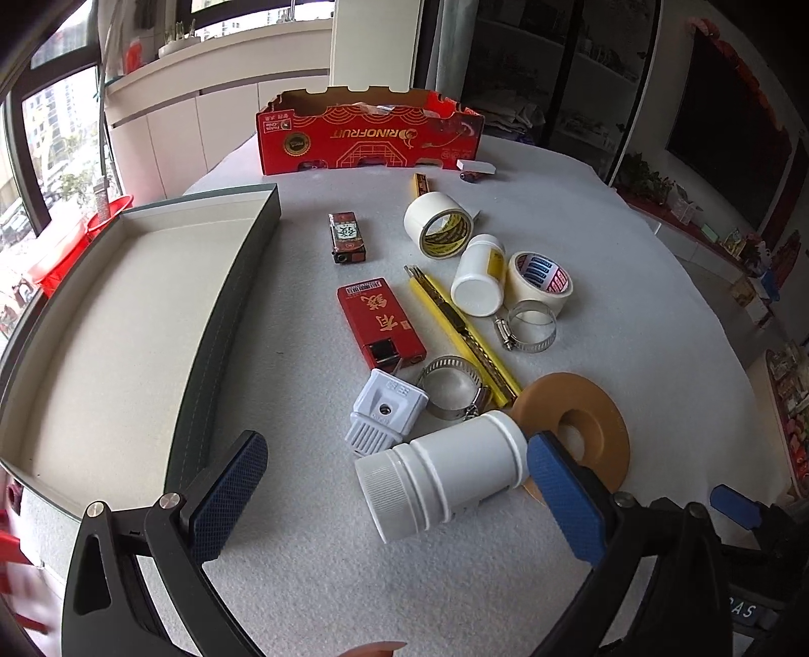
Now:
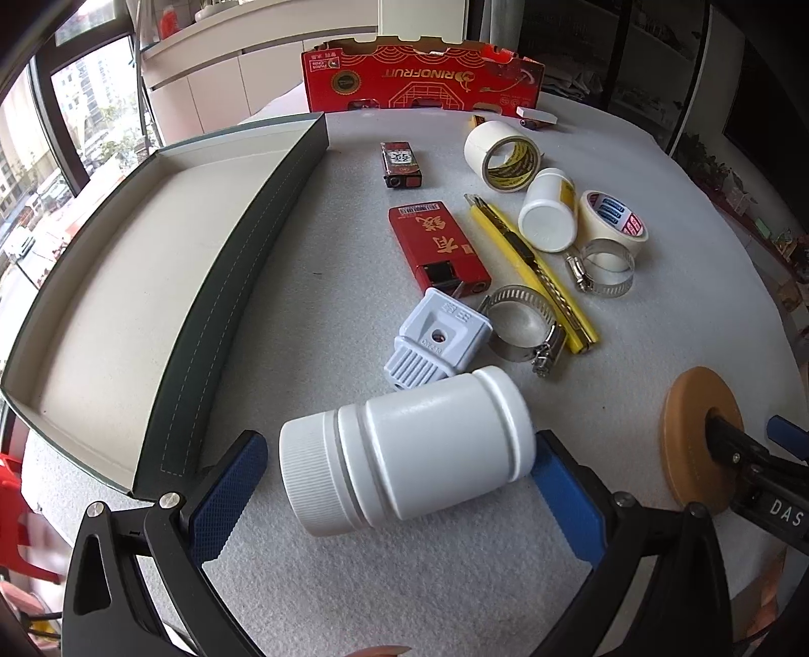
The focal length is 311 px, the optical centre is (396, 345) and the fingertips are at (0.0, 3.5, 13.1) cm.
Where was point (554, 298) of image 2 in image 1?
[482, 361]
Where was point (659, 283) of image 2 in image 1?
[586, 327]
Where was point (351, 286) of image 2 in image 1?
[309, 364]
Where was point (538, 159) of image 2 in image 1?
[471, 227]
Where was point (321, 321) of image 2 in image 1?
[287, 397]
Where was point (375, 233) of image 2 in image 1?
[326, 311]
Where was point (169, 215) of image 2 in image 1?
[139, 284]
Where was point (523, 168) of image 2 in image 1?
[457, 233]
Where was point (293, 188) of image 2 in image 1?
[252, 267]
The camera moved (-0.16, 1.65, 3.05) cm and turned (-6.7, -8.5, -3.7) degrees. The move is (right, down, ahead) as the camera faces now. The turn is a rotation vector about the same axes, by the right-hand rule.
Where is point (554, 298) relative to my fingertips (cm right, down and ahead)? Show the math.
In image 1: (482, 361)
Lens distortion: too large to triangulate
Estimated depth ≈ 14.0 cm
Right of the camera ≈ 7.9 cm
Down from the camera ≈ -2.3 cm
From the fingertips = (right, down, depth) − fingertips = (7.9, -2.3, 14.0) − (0.0, 3.5, 13.1) = (7.9, -5.8, 0.9) cm
Between the fingers? no
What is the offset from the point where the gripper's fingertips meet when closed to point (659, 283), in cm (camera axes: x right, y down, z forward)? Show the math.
In image 1: (586, 327)
Lens distortion: too large to triangulate
Estimated depth ≈ 15.8 cm
Right of the camera ≈ 18.5 cm
Down from the camera ≈ -4.3 cm
From the fingertips = (right, down, depth) − fingertips = (18.5, -4.3, 15.8) − (0.0, 3.5, 13.1) = (18.5, -7.8, 2.7) cm
Between the fingers? no
